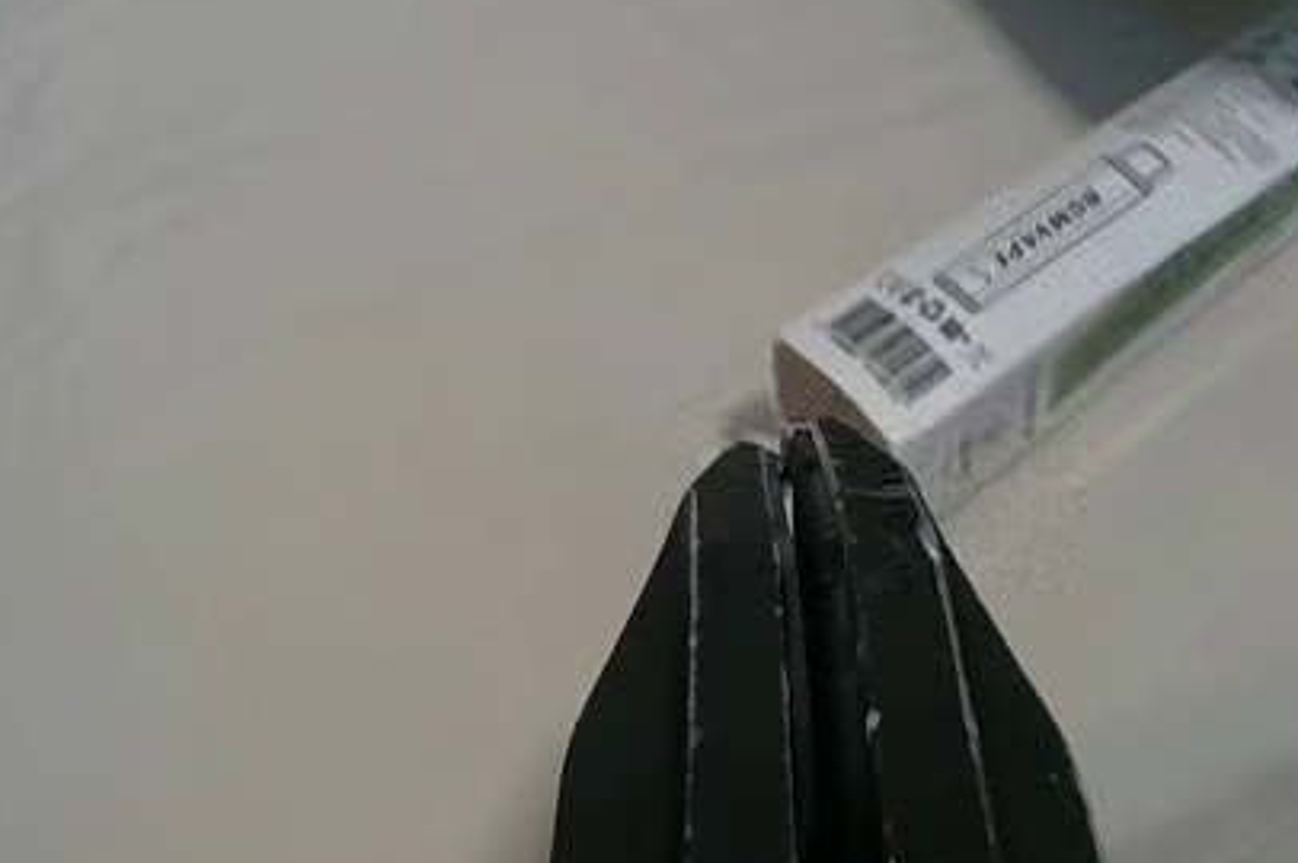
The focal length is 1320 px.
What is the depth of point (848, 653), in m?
0.076
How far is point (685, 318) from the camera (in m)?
0.272
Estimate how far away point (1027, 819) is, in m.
0.068
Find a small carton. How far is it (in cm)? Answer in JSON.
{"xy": [1110, 228], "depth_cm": 23.0}
